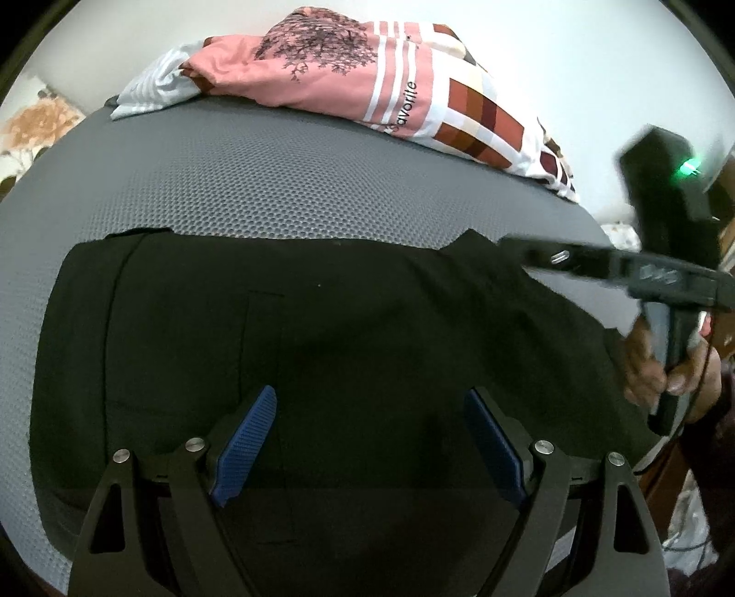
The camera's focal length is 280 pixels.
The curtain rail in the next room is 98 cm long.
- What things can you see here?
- Black garment, pink patterned bedding, grey textured surface, handheld device, a hand, gripper fingers
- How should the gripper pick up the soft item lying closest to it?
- Pinch a fold of the fabric between the pads and lift slowly so it doesn't slip or snag.
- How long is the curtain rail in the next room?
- The curtain rail in the next room is 98 cm long.
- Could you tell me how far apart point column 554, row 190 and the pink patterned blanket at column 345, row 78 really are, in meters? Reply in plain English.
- Measured point to point, point column 554, row 190 and the pink patterned blanket at column 345, row 78 are 0.502m apart.
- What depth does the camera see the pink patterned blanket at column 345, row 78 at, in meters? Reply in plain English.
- The camera sees the pink patterned blanket at column 345, row 78 at a depth of 0.259m.
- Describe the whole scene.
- A black piece of clothing is spread out on a grey textured surface, with a bundle of pink, white and brown patterned fabric behind it against a pale wall. On the right, a person's hand holds a black device with a green light. Two dark gripper fingers with blue pads reach in from the bottom.
